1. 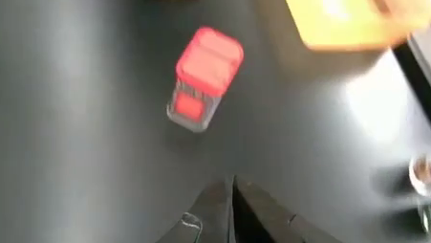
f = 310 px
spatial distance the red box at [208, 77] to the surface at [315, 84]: 19.9 cm
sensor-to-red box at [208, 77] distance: 28.1 cm
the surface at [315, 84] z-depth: 42.2 cm
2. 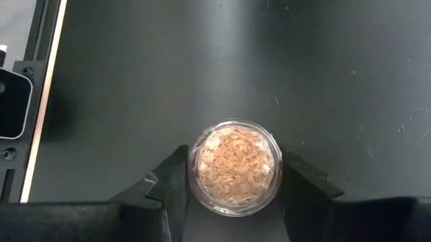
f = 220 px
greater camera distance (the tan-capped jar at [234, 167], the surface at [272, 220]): the surface at [272, 220]
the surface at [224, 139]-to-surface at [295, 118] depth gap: 5.2 cm
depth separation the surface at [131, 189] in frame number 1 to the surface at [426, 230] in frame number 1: 6.0 cm
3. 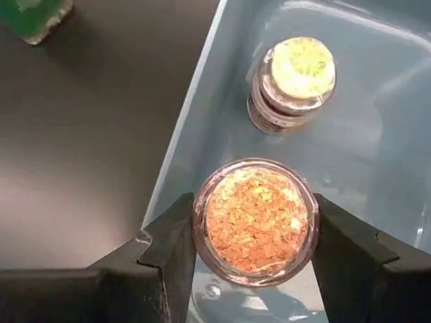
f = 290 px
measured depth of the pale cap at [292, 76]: 14.5 cm
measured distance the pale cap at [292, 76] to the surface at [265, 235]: 9.2 cm
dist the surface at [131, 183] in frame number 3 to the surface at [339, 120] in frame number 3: 14.8 cm
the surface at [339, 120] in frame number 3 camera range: 19.8 cm
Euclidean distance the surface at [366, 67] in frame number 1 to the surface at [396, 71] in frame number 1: 5.2 cm
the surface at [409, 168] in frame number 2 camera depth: 13.0 cm
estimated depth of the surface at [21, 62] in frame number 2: 16.1 cm
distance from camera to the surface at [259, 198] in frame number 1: 8.5 cm
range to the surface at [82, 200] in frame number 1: 28.2 cm
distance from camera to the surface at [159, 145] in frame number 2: 14.6 cm
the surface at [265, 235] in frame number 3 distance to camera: 8.3 cm
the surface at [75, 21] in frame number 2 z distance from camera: 16.9 cm
